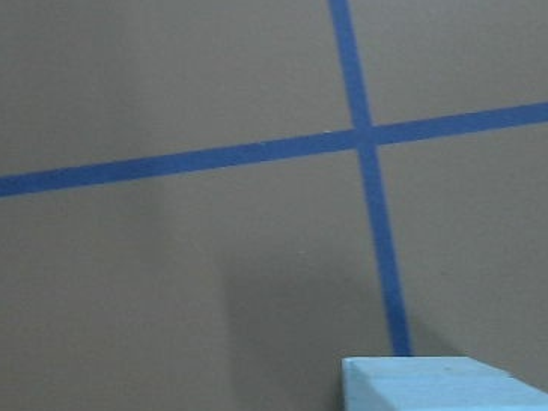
Q: Tell me which of pixel (15,190) and pixel (488,399) sits nearer to the lens.
A) pixel (488,399)
B) pixel (15,190)
A: A
Q: how far away is pixel (356,336) from pixel (488,399)
A) 39.4cm
B) 6.4cm
C) 11.8cm
D) 21.5cm
A: C
Q: How far is pixel (271,368) from where the picture was taken?
A) 34.2cm
B) 66.0cm
A: A
Q: How far does pixel (372,17) lie from the point of view of this shot?
A) 35.7cm
B) 20.0cm
A: A
